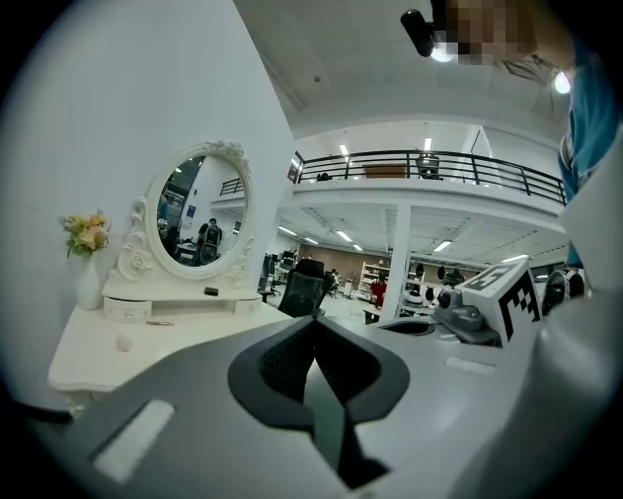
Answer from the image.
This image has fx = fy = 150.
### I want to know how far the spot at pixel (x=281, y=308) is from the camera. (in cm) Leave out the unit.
158.9

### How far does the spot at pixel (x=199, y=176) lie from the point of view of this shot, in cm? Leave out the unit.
56.2

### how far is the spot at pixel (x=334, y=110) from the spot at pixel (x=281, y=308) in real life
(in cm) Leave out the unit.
462.9

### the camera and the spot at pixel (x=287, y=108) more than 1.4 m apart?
yes

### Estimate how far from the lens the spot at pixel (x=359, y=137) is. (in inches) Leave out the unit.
154.6

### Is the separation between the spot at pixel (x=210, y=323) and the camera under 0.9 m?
yes

